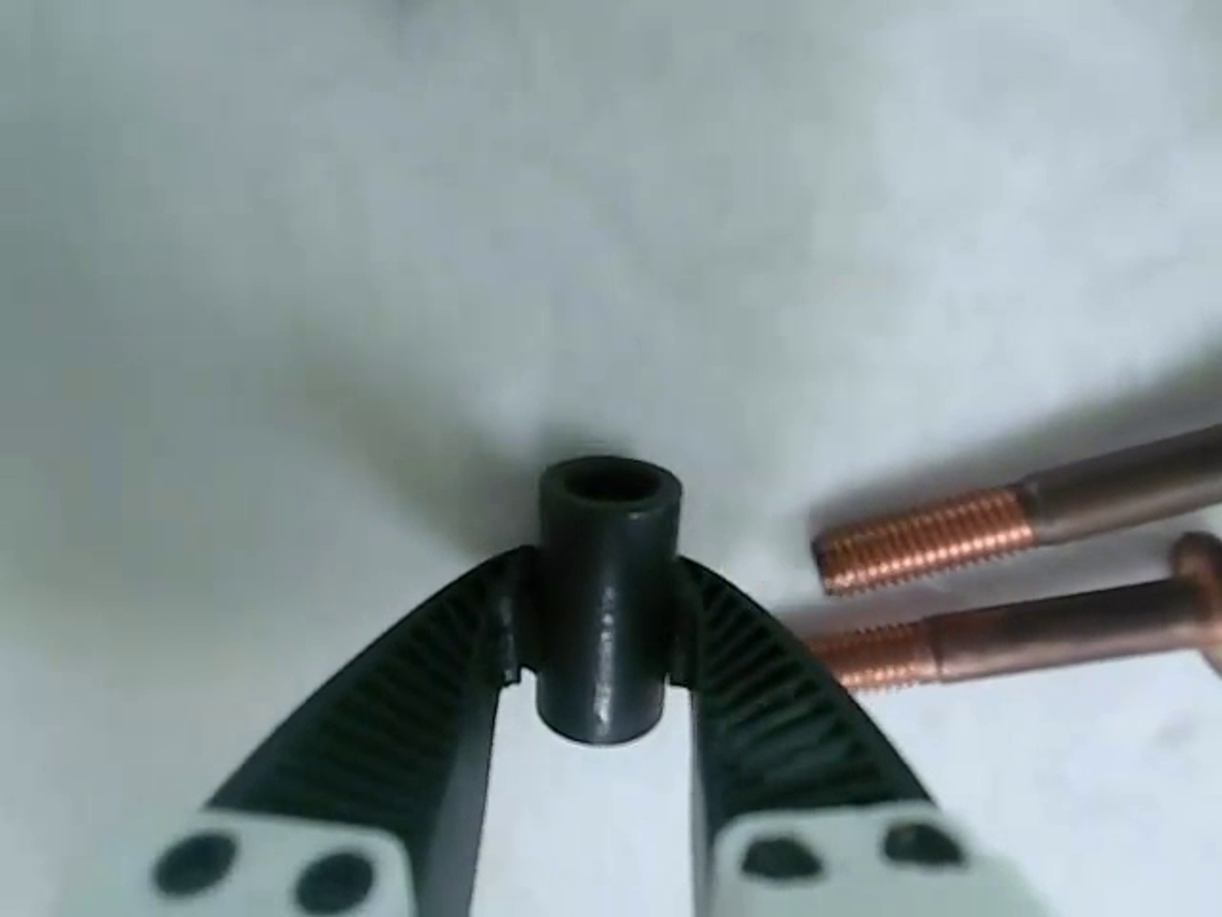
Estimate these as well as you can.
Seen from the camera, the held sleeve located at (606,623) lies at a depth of 12.4 cm.
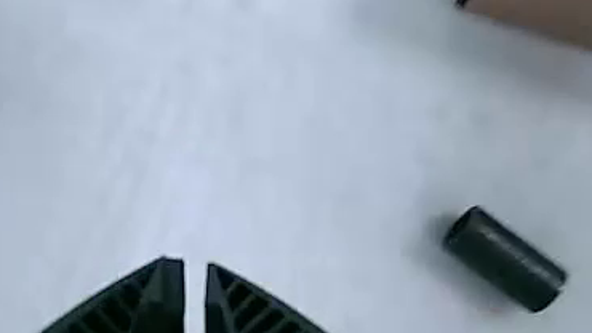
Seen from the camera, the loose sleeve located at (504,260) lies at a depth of 22.2 cm.
